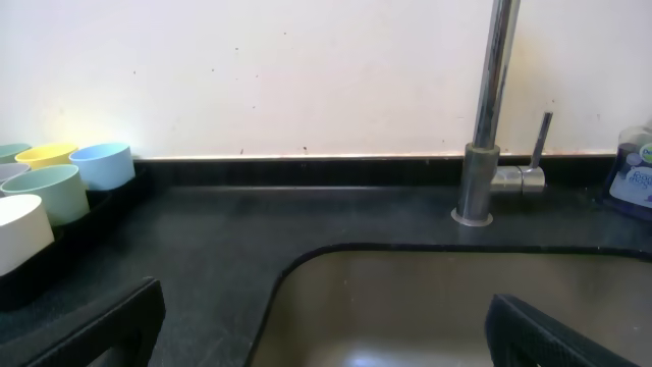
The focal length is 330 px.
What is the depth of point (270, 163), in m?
0.503
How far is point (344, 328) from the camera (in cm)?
39.0
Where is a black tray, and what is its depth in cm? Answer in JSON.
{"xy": [28, 280], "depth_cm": 32.5}
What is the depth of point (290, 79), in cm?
46.1
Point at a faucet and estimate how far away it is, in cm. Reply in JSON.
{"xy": [487, 178], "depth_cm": 38.0}
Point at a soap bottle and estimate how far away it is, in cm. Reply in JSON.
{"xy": [628, 187], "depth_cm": 39.9}
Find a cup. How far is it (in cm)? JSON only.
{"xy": [103, 161], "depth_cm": 45.1}
